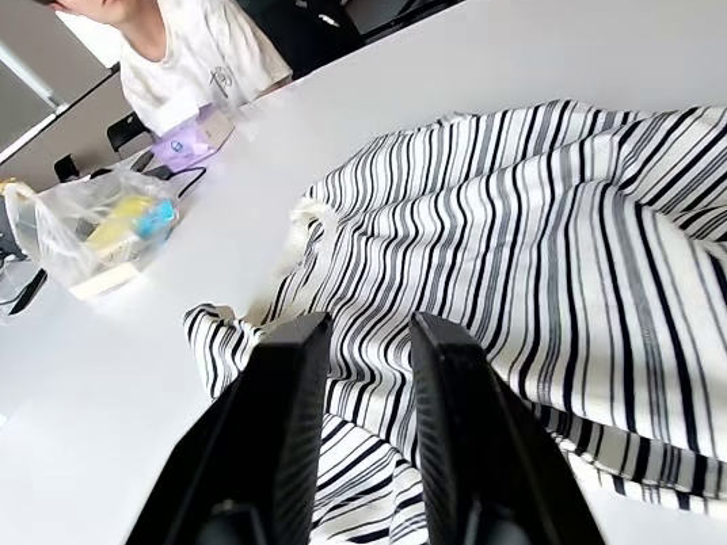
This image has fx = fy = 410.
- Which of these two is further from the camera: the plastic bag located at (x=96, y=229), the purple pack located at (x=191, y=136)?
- the purple pack
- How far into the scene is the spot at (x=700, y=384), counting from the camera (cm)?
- 13.9 cm
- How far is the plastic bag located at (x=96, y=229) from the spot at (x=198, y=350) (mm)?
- 391 mm
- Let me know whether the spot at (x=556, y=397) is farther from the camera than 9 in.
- no
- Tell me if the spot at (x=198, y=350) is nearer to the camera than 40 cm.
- yes
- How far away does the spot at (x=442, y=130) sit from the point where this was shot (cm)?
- 34.7 cm
